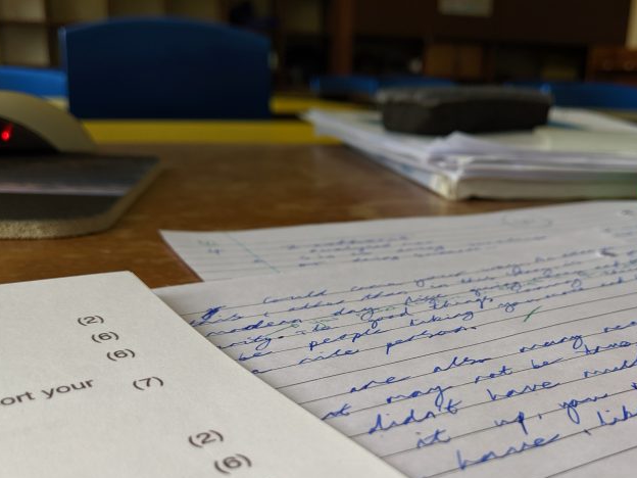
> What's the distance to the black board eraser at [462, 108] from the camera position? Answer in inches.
About 29.6 inches
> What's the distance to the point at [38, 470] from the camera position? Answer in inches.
About 14.5 inches
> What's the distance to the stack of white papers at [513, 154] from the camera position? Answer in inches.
About 26.9 inches
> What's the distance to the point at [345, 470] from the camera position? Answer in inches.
About 14.7 inches
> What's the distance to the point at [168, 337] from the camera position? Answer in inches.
About 17.1 inches
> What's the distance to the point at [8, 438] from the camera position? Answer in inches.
About 14.9 inches
